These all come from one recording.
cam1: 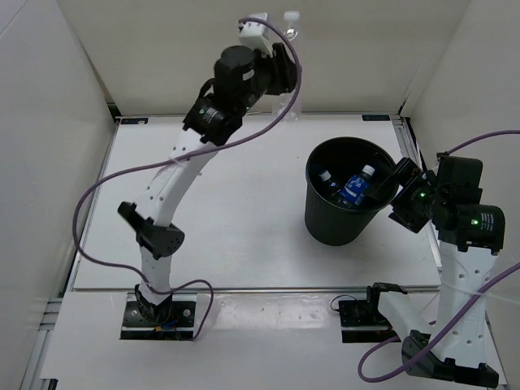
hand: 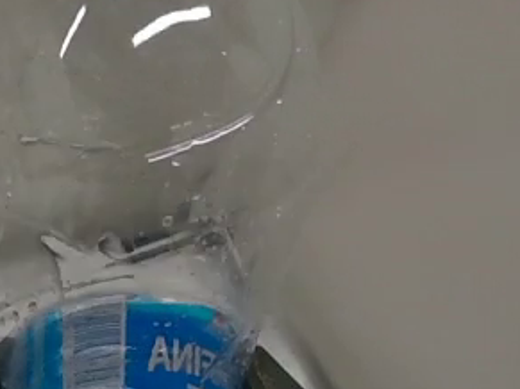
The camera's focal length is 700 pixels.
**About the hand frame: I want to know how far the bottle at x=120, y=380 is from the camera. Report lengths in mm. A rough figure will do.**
113 mm

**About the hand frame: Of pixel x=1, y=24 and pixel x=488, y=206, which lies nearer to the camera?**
pixel x=1, y=24

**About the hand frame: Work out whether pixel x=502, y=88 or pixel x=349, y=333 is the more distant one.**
pixel x=349, y=333

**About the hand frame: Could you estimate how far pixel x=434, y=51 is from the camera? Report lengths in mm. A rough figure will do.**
722 mm

